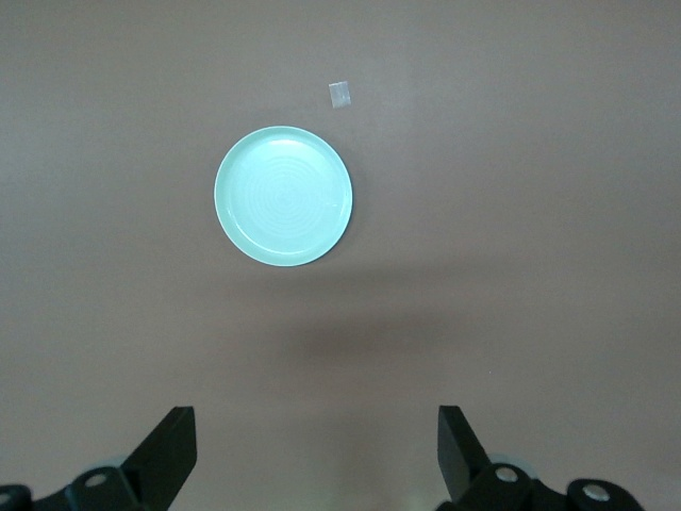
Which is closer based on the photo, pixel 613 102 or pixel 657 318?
pixel 613 102

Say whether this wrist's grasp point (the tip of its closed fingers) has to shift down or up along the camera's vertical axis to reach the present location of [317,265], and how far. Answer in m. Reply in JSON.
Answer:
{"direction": "up", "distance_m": 0.055}

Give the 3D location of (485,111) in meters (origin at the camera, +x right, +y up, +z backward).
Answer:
(0.183, 0.191, -0.528)

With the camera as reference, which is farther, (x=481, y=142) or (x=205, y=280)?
(x=205, y=280)

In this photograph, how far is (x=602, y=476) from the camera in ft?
2.030

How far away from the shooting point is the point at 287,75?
53.2 centimetres

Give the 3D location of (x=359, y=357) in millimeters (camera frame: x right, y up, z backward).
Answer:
(22, -142, -604)

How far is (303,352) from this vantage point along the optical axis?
23.90 inches

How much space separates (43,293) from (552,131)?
755 mm

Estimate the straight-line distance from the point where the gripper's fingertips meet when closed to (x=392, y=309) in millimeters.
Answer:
430

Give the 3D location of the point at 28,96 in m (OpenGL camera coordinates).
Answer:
(-0.427, 0.221, -0.553)

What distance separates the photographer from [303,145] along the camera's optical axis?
545 millimetres

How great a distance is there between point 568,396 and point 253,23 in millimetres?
673

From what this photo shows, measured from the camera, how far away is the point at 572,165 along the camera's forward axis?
1.756 ft

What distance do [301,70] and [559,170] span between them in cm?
36.0

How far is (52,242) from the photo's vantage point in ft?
1.947

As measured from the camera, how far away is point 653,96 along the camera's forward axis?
51.4 centimetres

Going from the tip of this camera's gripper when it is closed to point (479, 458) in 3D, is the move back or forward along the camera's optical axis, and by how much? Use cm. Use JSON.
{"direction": "back", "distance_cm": 4.9}

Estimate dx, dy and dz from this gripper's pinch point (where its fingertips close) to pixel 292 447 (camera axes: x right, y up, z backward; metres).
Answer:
(-0.070, -0.230, -0.476)

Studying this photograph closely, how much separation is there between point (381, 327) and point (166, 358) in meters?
0.327

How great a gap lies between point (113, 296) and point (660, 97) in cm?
78.7

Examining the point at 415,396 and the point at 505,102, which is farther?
the point at 415,396

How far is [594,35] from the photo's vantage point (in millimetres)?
504

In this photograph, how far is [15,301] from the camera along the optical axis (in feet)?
2.016

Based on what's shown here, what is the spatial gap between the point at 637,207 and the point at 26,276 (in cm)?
86.8
